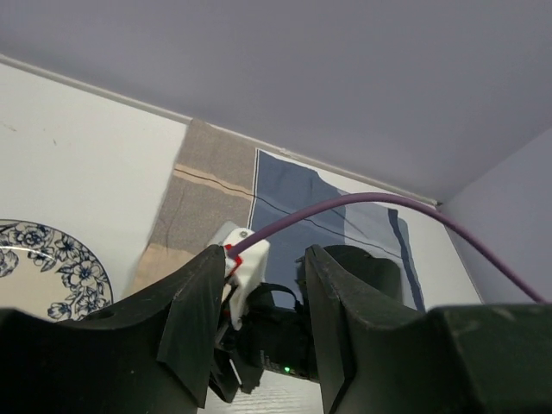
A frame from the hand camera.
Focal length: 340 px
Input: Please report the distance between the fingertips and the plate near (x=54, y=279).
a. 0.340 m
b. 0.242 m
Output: a.
